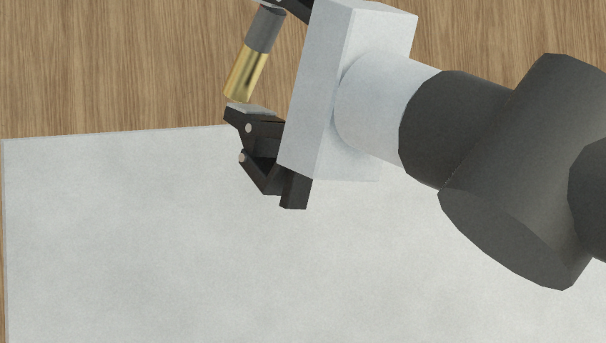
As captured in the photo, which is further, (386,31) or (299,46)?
(299,46)

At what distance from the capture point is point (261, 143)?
1.180 m

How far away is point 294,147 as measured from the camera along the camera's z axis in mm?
1140

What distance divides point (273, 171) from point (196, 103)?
991 mm

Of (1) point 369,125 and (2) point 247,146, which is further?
(2) point 247,146

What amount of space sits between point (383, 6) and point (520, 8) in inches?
41.01

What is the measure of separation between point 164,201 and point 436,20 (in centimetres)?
94.9

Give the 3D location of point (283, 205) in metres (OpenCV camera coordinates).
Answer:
(-0.009, 0.016, 1.166)

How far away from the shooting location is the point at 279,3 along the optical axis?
1.164 m

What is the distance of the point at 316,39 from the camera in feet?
3.713

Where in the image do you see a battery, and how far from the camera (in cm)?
(254, 53), 118.7 cm

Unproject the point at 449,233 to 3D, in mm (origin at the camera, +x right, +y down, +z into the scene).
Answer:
(75, 32, 1248)

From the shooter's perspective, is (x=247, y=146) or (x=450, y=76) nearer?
(x=450, y=76)

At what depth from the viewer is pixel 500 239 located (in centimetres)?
104.9

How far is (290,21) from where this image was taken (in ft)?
7.134

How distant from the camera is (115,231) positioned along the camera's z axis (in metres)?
1.251

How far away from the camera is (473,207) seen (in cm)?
103.6

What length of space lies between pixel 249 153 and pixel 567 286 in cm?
20.2
